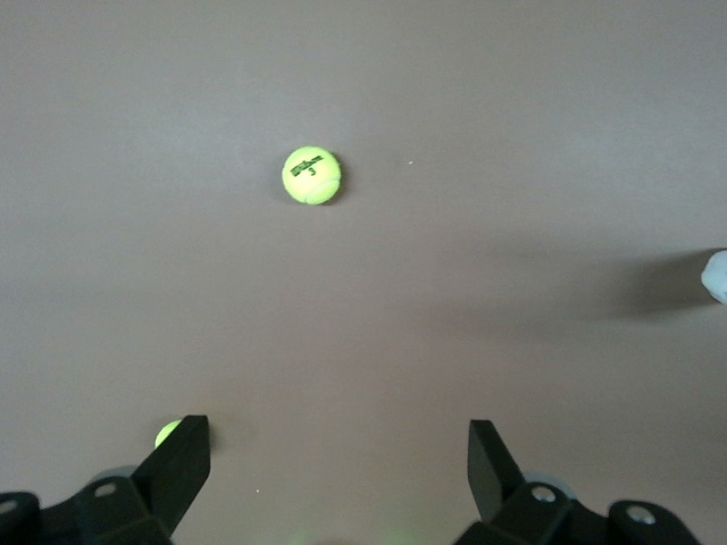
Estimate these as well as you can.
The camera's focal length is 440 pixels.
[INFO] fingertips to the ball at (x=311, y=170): Left by 5.4cm, up by 15.4cm, forward by 35.5cm.
